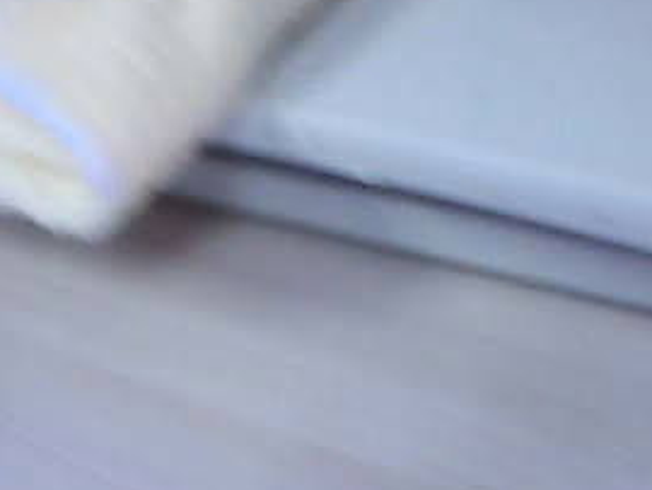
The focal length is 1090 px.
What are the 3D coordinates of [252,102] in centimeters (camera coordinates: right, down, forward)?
(-2.1, -4.1, 31.7)

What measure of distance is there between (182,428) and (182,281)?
6.2 centimetres

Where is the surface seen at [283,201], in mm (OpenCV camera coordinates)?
(-13, -14, 344)

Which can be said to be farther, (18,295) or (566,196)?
(18,295)

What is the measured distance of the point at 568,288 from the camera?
0.999 ft

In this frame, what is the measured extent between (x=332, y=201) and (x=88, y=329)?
0.287 ft

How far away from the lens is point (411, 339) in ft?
1.032

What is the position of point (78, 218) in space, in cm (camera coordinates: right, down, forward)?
(-6.9, -0.7, 30.8)

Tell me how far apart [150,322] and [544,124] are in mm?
138

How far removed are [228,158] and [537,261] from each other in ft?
0.336

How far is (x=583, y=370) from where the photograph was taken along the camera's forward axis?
0.962 feet

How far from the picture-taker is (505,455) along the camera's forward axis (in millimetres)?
277

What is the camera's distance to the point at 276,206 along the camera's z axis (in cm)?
34.9

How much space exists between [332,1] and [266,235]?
78 mm

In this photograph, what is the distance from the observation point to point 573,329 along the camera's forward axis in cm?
30.5

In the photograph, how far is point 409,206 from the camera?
1.023 feet

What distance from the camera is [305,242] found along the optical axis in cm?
35.6

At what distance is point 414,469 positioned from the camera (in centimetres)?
28.0

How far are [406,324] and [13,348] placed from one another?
124 millimetres

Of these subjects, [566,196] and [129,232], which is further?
[129,232]
